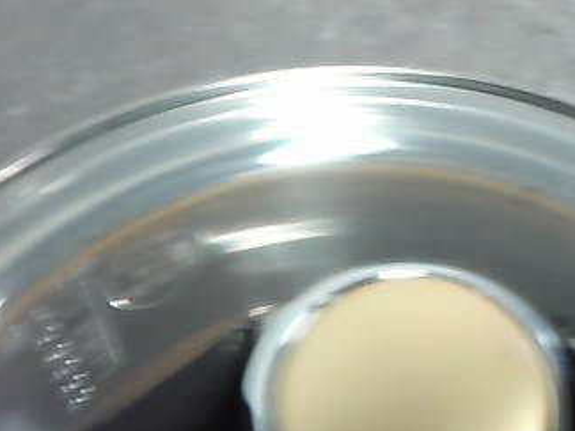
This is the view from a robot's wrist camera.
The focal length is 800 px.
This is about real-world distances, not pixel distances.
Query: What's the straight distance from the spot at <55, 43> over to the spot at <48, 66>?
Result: 17 millimeters
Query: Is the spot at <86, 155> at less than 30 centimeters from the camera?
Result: yes
